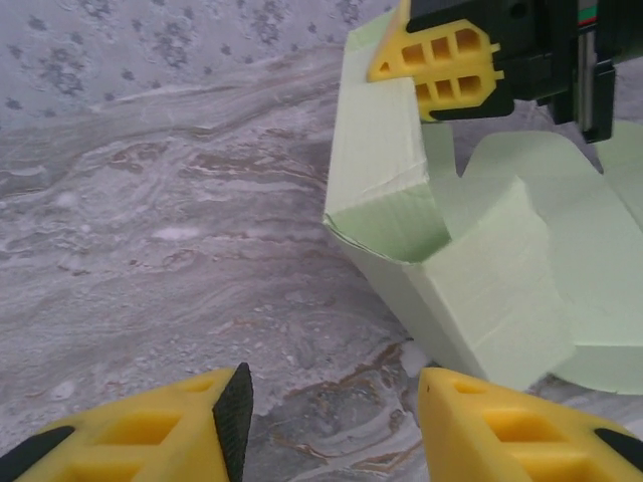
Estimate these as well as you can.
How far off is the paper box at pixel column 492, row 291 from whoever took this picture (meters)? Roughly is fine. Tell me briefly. The camera is separated from the paper box at pixel column 492, row 291 by 0.12 meters.
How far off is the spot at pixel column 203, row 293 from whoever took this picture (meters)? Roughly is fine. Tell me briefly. The camera is separated from the spot at pixel column 203, row 293 by 0.23 meters.
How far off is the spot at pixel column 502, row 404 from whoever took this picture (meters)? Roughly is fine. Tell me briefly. The camera is separated from the spot at pixel column 502, row 404 by 0.07 meters.
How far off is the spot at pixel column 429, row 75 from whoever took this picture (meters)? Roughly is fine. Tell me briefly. The camera is separated from the spot at pixel column 429, row 75 by 0.18 meters.
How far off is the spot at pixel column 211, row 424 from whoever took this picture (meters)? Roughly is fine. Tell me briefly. The camera is separated from the spot at pixel column 211, row 424 by 0.07 meters.
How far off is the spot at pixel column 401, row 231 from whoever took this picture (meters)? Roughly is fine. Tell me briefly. The camera is separated from the spot at pixel column 401, row 231 by 0.13 meters.
